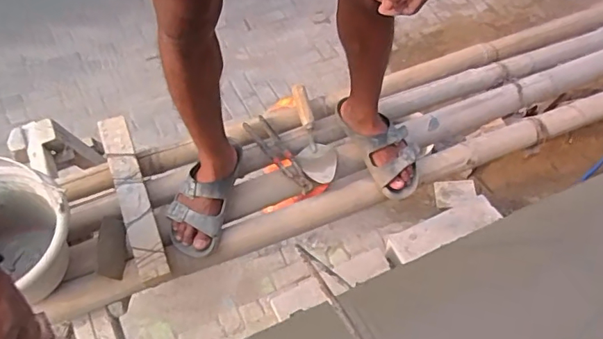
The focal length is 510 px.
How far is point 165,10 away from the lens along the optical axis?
677mm

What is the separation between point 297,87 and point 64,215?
0.567 meters

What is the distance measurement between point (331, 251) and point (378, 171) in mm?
1532

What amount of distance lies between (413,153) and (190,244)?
501 mm

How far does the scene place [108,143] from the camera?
104.2cm

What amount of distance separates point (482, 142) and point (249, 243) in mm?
582

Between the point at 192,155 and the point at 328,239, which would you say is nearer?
the point at 192,155

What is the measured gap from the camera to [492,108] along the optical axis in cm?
122.3

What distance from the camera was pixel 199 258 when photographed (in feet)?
3.244

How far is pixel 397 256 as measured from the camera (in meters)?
2.382

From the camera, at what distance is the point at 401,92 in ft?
3.856

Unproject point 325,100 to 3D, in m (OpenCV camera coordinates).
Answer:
(0.055, -0.159, 1.167)

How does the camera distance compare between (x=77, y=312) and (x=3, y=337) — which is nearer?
(x=3, y=337)

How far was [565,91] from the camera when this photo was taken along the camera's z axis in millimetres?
1244

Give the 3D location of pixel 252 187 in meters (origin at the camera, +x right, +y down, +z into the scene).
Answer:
(-0.102, 0.037, 1.062)

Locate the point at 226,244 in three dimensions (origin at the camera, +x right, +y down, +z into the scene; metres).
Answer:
(-0.151, 0.149, 1.017)

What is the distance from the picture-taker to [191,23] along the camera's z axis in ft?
2.222

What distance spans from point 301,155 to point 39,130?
0.590 meters

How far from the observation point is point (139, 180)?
1.010 metres

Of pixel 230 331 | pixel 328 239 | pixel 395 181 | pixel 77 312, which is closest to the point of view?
pixel 77 312

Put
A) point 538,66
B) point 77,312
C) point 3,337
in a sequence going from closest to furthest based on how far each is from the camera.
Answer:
point 3,337, point 77,312, point 538,66

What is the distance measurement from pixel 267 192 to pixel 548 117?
690 mm

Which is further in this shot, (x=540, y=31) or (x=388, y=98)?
(x=540, y=31)
